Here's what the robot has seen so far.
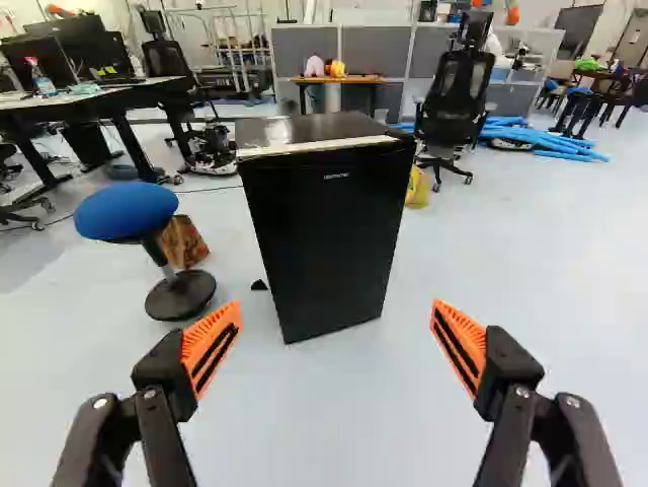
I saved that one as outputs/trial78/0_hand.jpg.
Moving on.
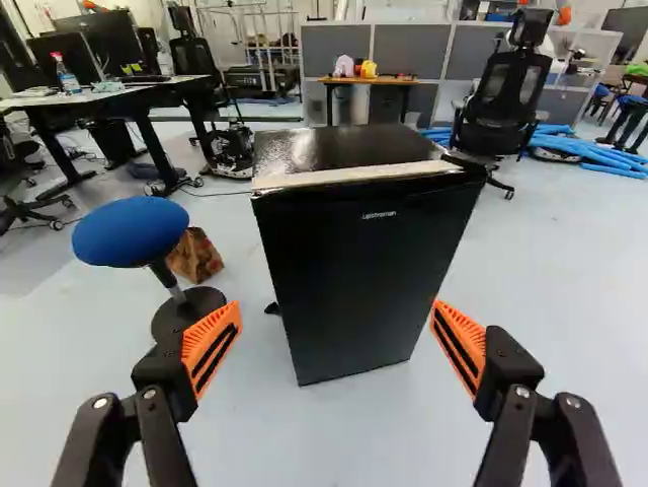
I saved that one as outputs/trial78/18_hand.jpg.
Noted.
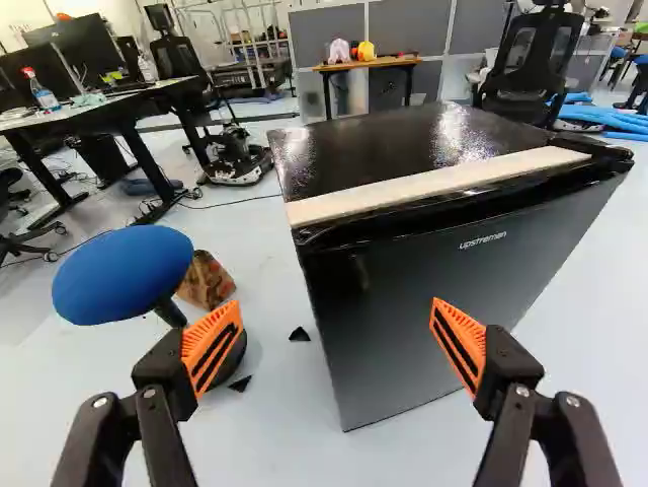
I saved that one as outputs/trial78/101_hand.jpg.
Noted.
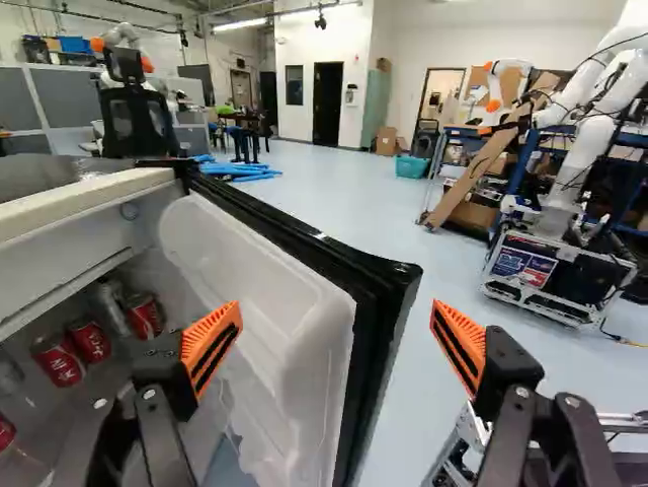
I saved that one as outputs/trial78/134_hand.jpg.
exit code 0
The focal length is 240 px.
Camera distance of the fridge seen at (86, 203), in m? Approx. 0.29 metres
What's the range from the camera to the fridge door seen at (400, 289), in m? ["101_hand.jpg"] Approx. 0.32 metres
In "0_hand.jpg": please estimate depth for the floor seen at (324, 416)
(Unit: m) Approx. 0.82 metres
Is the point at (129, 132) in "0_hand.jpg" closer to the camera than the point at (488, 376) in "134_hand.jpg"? No
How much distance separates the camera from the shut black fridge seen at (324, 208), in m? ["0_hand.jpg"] Approx. 0.66 metres
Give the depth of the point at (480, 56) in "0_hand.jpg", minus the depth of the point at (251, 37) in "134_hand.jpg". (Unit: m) -5.01 metres
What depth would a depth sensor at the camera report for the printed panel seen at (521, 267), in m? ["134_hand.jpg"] Approx. 1.29 metres
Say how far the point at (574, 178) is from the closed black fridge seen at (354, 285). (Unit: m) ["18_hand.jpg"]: Approx. 2.98 metres
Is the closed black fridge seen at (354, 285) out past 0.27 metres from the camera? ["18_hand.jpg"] Yes
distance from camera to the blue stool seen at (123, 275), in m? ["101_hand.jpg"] Approx. 0.52 metres
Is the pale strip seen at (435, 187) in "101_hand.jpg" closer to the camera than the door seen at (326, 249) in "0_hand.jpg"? Yes
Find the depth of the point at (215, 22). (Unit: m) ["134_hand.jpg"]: Approx. 5.89 metres
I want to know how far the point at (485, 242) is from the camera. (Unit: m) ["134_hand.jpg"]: Approx. 2.16 metres
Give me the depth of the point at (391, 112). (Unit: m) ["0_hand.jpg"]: Approx. 3.19 metres
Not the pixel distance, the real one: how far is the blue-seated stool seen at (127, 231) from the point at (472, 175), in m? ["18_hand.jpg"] Approx. 0.88 metres
